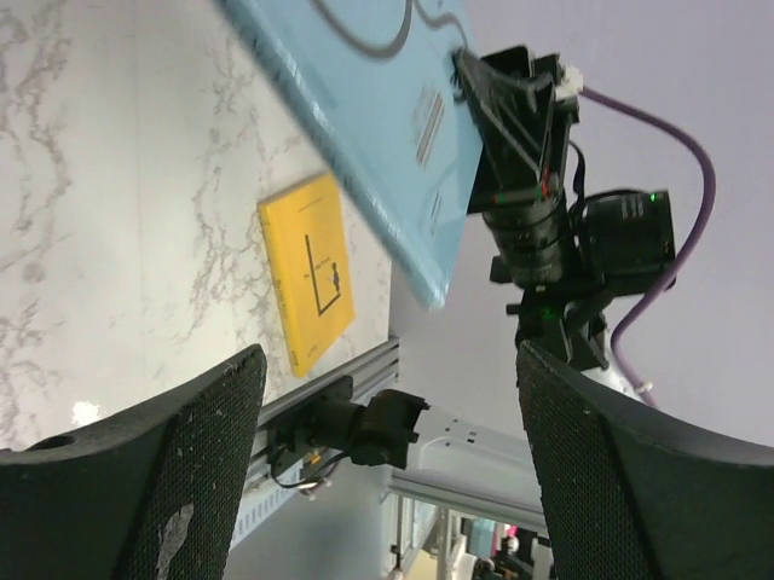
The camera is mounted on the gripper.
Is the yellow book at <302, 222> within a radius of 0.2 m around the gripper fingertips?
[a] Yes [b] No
b
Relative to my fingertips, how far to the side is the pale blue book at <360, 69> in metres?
Left 0.009 m.
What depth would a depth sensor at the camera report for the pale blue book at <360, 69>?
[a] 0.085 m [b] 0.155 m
b
